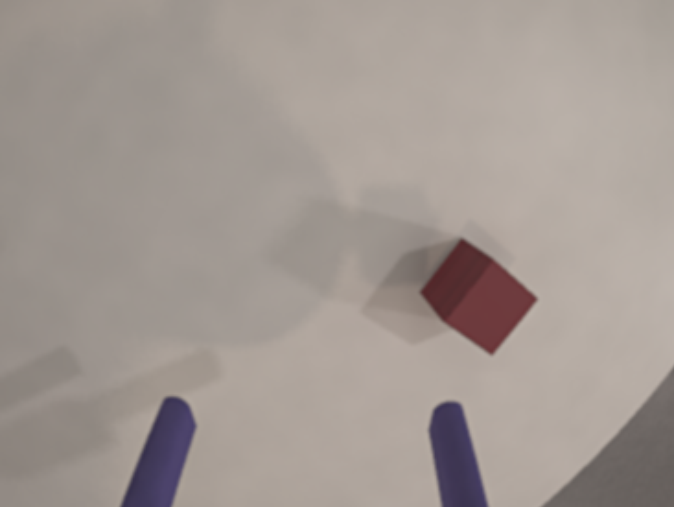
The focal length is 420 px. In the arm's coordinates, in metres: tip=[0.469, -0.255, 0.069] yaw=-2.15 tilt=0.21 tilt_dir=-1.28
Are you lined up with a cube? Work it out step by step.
Cube: pixel (477, 297)
Spot straight below the gripper: (298, 310)
Gap right in the picture ≈ 0.074 m
Gap up in the picture ≈ 0.017 m
Picture right, in the arm's axes = (cos(yaw), sin(yaw)) = (cos(-2.15), sin(-2.15)) = (-0.547, -0.837)
Picture up, in the arm's axes = (-sin(yaw), cos(yaw)) = (0.837, -0.547)
Move = gap right × picture right + gap up × picture up = 0.074 × (-0.547, -0.837) + 0.017 × (0.837, -0.547) = (-0.026, -0.071) m
Target = tip + move = (0.469, -0.255) + (-0.026, -0.071) = (0.443, -0.326) m
Length of the move = √((-0.026)² + (-0.071)²) = 0.076 m
Lined up (within 0.02 m)? 0.076 ≥ 0.02, so no
